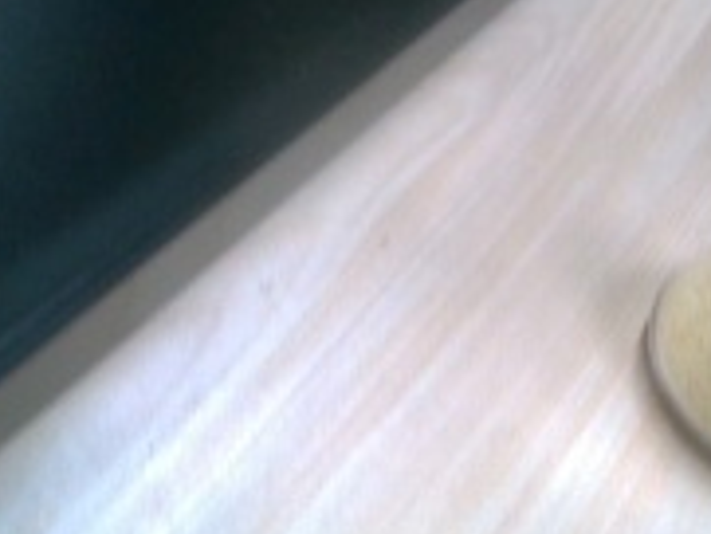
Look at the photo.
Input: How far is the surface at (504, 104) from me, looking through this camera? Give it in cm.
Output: 28.1
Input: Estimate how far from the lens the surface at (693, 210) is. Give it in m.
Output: 0.274
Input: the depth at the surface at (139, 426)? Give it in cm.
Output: 18.9
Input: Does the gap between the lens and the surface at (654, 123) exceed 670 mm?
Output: no
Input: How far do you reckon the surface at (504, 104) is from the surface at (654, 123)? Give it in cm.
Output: 5.3
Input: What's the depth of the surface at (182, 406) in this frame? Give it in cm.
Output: 19.5
